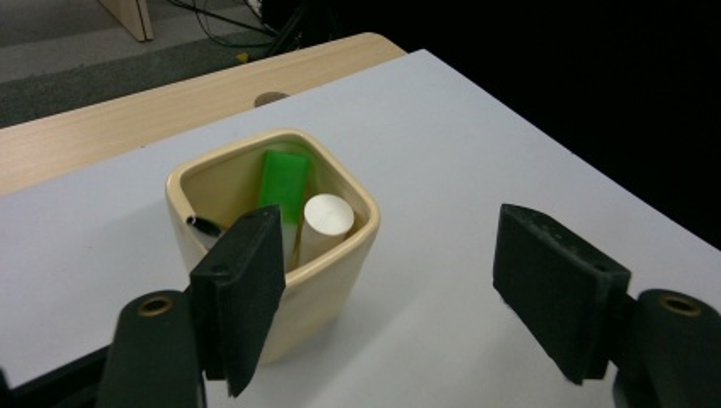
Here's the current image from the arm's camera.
The camera is separated from the spot at (434,96) by 46.5 cm.
The estimated depth of the spot at (459,211) from the camera is 35.2 cm.
The 3D distance between the spot at (77,16) and the spot at (136,167) comes to 172.7 cm.
Measured point to point, the spot at (289,31) and the spot at (463,80) are 95.2 cm apart.
